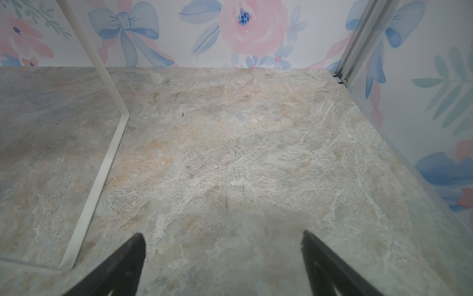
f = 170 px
Is the white shelf leg at pixel (x=112, y=151) within a radius of 0.51 m around the gripper fingertips?

Yes.

